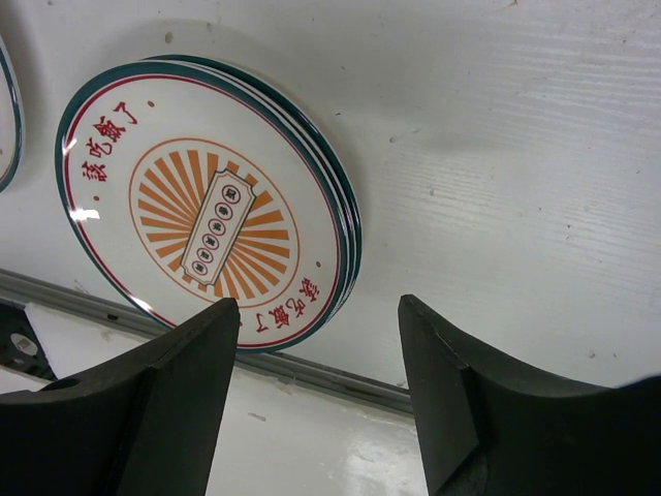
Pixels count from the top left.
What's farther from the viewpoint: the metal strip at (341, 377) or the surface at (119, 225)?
metal strip at (341, 377)
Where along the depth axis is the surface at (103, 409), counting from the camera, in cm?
6.3
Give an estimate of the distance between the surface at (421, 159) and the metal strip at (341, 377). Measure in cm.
17.8
